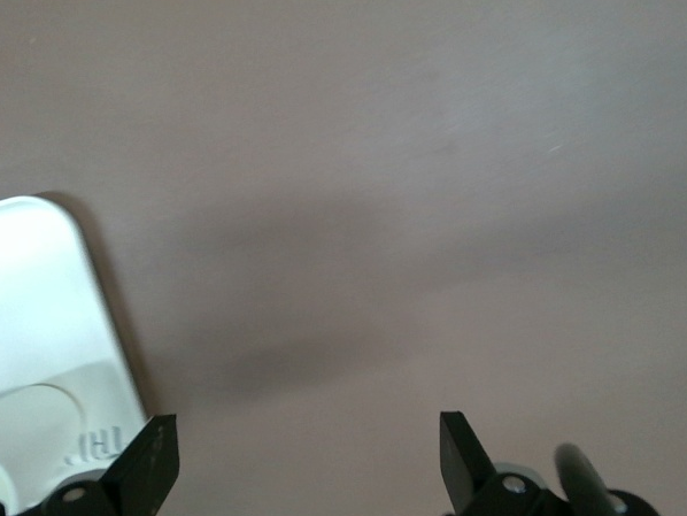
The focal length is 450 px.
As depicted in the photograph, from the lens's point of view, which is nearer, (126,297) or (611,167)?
(611,167)

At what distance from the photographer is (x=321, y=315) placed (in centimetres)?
31.2

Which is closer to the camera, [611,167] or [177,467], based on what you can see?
[177,467]

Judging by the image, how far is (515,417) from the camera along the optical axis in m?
0.323

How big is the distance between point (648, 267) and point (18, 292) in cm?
43.7

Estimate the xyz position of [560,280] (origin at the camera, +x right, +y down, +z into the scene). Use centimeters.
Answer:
(14.8, 1.6, 30.5)

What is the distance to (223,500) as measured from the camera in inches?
13.35

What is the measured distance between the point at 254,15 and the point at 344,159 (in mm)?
106

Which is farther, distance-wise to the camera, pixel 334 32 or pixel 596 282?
pixel 596 282

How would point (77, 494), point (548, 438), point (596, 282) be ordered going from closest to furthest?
point (77, 494) < point (596, 282) < point (548, 438)

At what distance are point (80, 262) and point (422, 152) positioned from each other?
24.3 cm

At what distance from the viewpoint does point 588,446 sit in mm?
325

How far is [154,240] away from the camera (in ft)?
0.998

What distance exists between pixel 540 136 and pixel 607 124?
43mm

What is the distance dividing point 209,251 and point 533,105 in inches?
9.23

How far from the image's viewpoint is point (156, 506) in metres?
0.130

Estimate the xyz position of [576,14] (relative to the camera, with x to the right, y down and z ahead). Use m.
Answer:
(0.144, -0.151, 0.275)

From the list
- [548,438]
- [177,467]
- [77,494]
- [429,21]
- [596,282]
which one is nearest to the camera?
[77,494]

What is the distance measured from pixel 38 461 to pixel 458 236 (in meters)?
0.354

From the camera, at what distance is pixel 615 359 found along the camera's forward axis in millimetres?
314

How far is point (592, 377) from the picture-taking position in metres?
0.316

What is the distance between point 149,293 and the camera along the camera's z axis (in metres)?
0.311

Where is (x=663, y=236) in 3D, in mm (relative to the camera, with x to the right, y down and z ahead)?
(215, -15, 298)
